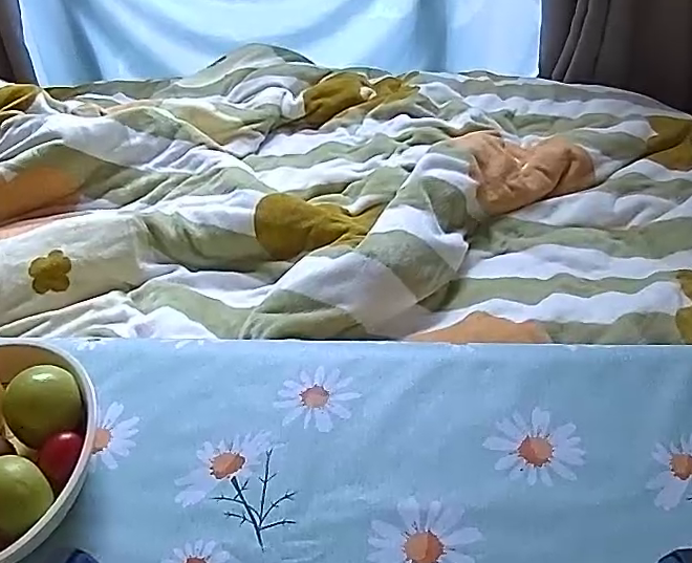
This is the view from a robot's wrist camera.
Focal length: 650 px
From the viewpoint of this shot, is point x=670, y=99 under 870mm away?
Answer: No.
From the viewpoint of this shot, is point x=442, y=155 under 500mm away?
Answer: No.
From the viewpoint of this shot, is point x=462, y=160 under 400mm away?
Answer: No.
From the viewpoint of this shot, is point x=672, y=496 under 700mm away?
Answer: Yes.
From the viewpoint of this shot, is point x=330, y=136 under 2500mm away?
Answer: Yes.
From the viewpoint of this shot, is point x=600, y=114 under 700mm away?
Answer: No.
